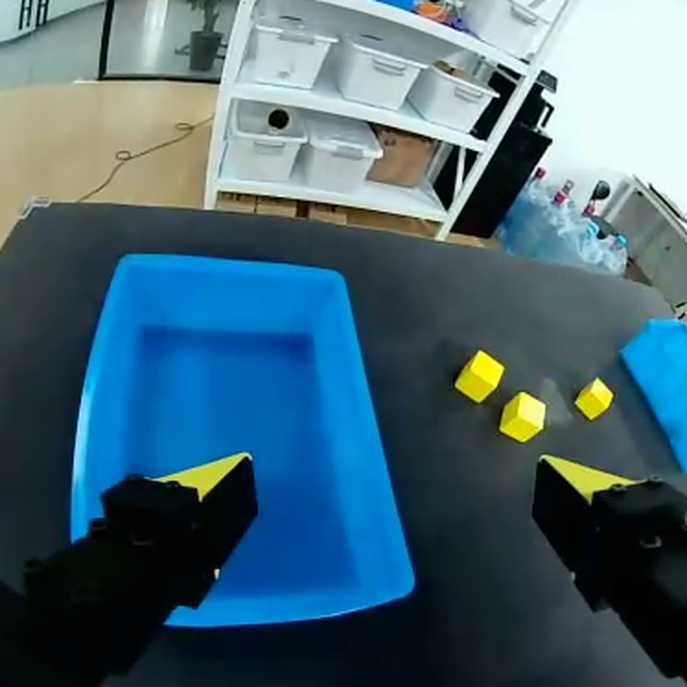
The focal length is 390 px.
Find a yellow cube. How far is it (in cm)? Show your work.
Pixel: (479, 376)
Edge pixels: (468, 395), (493, 358)
Size in the image = sqrt((493 - 468)**2 + (395 - 358)**2) = 45 px
Actual size ~ 4.1 cm
Depth = focal length * actual size / size in the image = 390 * 4.1 / 45 = 35.5 cm
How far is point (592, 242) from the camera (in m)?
1.69
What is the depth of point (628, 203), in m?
2.62
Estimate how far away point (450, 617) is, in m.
0.21
